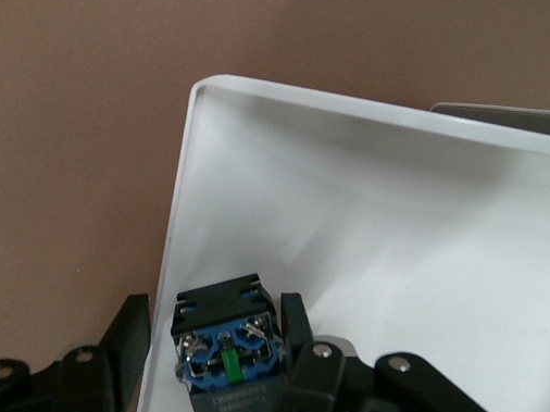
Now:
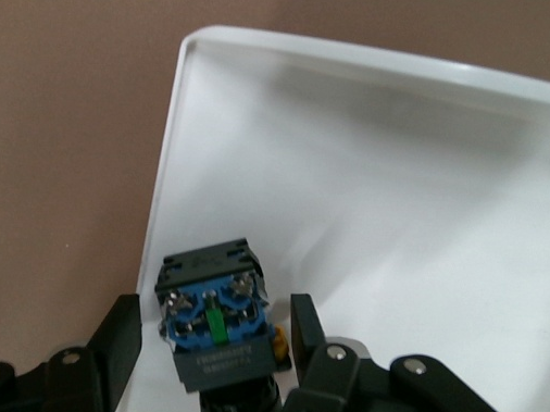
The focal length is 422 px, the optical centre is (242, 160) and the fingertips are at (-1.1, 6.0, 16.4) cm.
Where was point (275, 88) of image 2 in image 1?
[278, 127]
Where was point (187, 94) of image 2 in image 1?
[197, 134]
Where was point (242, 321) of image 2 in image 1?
[257, 360]
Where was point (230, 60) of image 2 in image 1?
[237, 102]
